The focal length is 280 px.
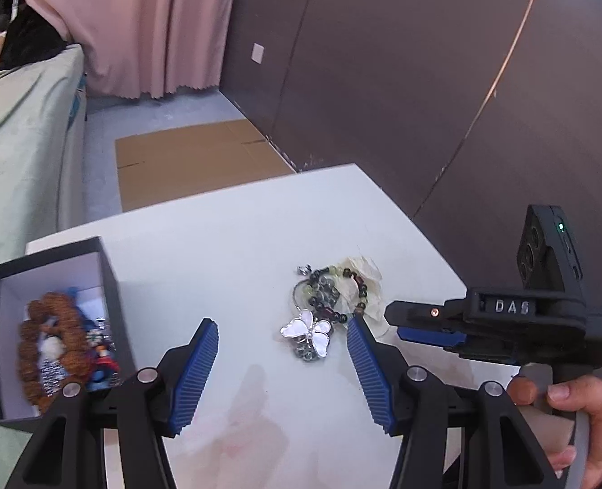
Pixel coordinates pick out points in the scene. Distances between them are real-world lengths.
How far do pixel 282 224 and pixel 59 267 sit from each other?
0.216 metres

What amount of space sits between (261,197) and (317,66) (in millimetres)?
797

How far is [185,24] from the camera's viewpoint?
0.996 metres

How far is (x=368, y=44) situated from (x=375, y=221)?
0.653 m

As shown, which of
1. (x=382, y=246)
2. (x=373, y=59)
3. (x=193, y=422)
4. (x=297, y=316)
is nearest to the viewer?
(x=193, y=422)

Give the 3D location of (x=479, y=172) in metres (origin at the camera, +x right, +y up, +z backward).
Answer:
(0.421, 0.169, -0.538)

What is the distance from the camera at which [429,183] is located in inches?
26.11

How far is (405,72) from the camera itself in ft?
1.966

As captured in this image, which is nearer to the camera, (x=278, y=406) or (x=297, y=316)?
(x=278, y=406)

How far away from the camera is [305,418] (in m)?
0.174

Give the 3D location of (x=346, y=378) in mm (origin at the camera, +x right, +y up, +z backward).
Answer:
(37, -107, -203)

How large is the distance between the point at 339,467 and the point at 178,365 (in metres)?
0.160

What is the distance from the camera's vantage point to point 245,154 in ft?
3.708

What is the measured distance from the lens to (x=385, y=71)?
64.5cm

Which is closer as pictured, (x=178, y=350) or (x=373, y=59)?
(x=178, y=350)

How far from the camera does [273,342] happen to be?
208 millimetres

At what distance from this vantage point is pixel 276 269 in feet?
0.829

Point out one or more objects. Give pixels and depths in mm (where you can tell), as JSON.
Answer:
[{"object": "pink curtain", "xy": [140, 9]}, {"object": "dark wall", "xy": [419, 76], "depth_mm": 572}, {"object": "cream fabric flower", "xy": [367, 279], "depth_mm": 259}, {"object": "pearly butterfly brooch", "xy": [309, 333], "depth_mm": 209}, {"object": "white table", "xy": [248, 229], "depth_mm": 274}, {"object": "brown bead bracelet", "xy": [68, 324]}]
